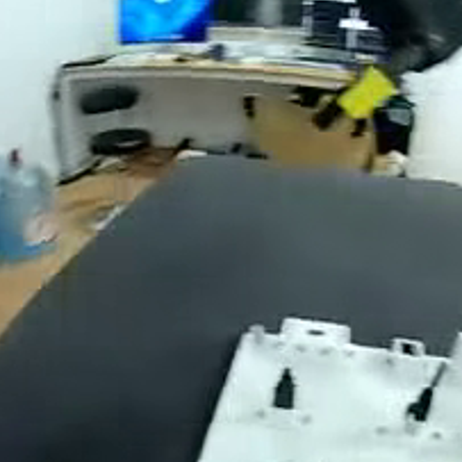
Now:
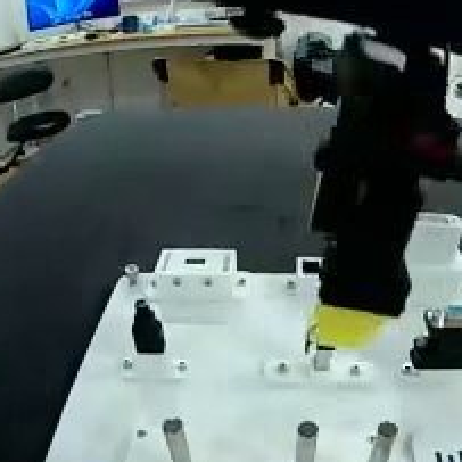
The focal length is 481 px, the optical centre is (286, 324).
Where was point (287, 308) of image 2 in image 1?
[386, 380]
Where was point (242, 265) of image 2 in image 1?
[353, 339]
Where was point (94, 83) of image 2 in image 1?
[177, 105]
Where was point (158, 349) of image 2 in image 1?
[288, 405]
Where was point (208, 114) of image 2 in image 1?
[305, 174]
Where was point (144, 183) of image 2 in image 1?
[255, 241]
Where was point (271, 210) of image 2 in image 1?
[370, 286]
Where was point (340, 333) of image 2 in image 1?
moved
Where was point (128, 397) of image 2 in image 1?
[262, 440]
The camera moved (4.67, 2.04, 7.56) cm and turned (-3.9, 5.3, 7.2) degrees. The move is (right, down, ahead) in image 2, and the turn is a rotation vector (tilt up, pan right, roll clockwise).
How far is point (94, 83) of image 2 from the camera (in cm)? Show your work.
Match in image 1: (177, 105)
Lens distortion: too large to triangulate
Depth ≈ 261.9 cm
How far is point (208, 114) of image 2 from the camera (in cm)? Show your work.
Match in image 1: (305, 174)
Lens distortion: too large to triangulate
Depth ≈ 68.6 cm
